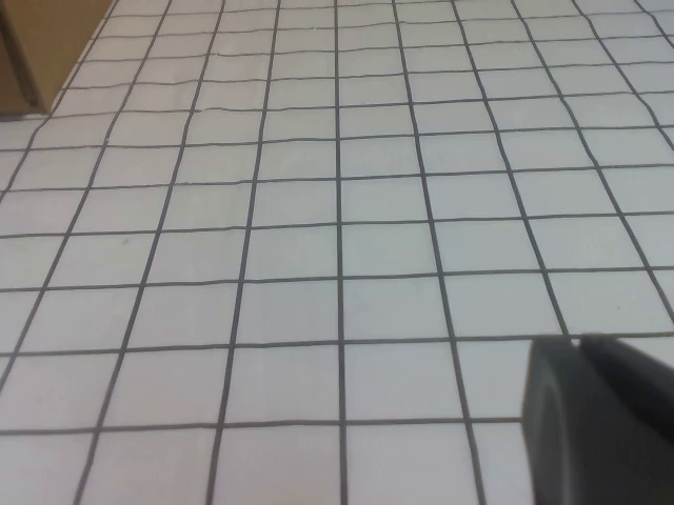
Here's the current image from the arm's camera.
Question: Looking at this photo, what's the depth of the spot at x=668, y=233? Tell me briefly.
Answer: Estimated at 31.6 cm.

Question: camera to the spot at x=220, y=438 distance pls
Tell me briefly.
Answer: About 24.6 cm.

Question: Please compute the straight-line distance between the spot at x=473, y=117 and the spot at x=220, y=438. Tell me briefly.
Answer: Roughly 25.7 cm in a straight line.

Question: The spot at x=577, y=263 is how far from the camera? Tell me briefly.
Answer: Approximately 30.4 cm.

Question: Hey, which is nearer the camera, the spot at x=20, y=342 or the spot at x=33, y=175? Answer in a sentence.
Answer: I'd say the spot at x=20, y=342.

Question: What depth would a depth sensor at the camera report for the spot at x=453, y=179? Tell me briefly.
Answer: 35.5 cm or so.

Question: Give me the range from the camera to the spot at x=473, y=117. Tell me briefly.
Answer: 40.0 cm or so.

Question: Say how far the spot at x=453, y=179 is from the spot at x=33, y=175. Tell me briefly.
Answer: About 24.4 cm, straight-line.

